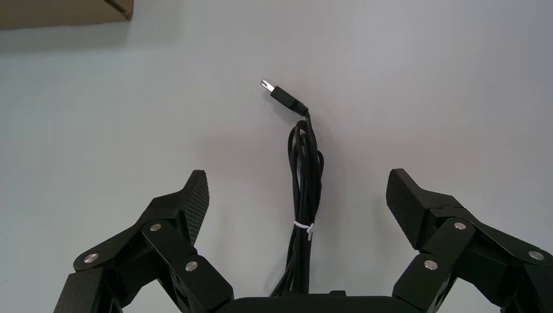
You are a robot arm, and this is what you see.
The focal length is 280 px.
Guess how far pixel (x=468, y=119) is from the lens. Measure in mm. 174 millimetres
Estimate the distance that separates pixel (x=446, y=21) and pixel (x=430, y=54). Measure in mm. 23 millimetres
What's nearer the camera in this picture, pixel (x=78, y=196) or pixel (x=446, y=21)? pixel (x=446, y=21)
Can you see whether pixel (x=191, y=201) or pixel (x=430, y=54) is farther from the camera? pixel (x=430, y=54)
Tell me how far into the scene pixel (x=323, y=30) sits, measured from the camera. Measure in mm. 195 millimetres
Is pixel (x=516, y=109) more distant from the camera than 88 millimetres? yes
What's the distance between pixel (x=323, y=30) and pixel (x=468, y=119)? Measure in mm. 110 millimetres
What distance is there between pixel (x=191, y=201) and pixel (x=516, y=109)? Measure in mm. 193 millimetres
